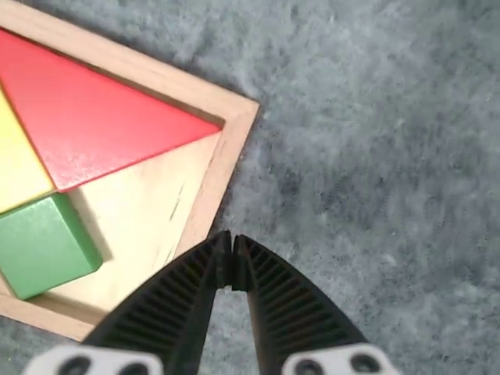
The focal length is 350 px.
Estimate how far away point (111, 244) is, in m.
0.15
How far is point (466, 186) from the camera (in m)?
0.15
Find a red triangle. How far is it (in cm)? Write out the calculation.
Pixel: (91, 126)
Endpoints: (59, 190), (109, 78)
Span in pixels = √((109 − 59)² + (190 − 78)²) = 123 px
Actual span ≈ 4.8 cm
Distance = focal length × actual span ÷ span in pixels = 350 × 4.8 ÷ 123 = 13.7 cm
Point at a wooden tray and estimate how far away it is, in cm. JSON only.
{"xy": [151, 210], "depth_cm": 15.1}
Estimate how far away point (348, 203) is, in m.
0.16
